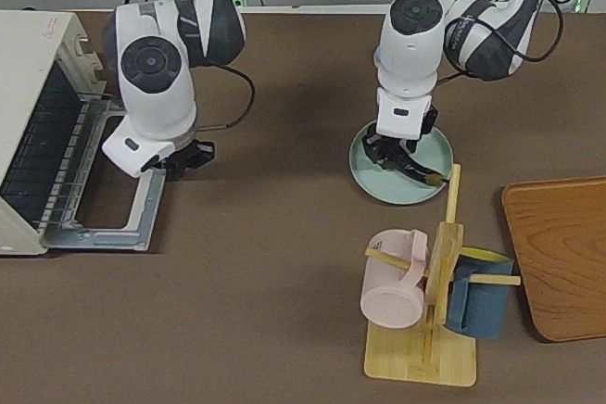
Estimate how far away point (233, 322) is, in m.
0.858
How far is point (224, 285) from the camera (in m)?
0.891
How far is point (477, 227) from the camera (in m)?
0.955
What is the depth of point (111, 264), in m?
0.905
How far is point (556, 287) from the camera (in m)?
0.889
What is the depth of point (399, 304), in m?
0.686
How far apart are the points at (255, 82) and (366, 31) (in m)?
0.262
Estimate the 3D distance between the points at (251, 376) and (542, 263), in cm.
47.6
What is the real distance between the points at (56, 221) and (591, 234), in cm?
86.6
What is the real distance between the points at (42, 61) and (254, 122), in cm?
35.8
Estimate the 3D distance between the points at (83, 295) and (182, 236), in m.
0.164
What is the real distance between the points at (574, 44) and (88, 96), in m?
0.964
